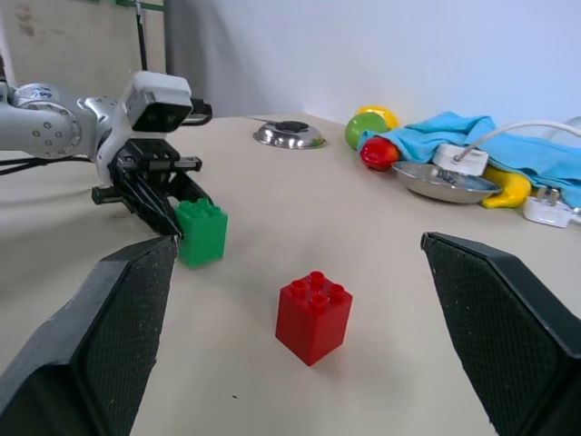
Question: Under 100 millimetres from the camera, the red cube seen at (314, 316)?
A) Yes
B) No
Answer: B

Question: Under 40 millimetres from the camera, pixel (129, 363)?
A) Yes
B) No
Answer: B

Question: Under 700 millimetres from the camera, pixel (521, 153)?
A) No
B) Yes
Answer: B

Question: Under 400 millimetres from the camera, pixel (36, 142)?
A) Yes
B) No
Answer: A

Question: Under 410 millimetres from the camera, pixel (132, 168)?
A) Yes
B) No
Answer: A

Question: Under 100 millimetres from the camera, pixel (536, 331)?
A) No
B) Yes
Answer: B

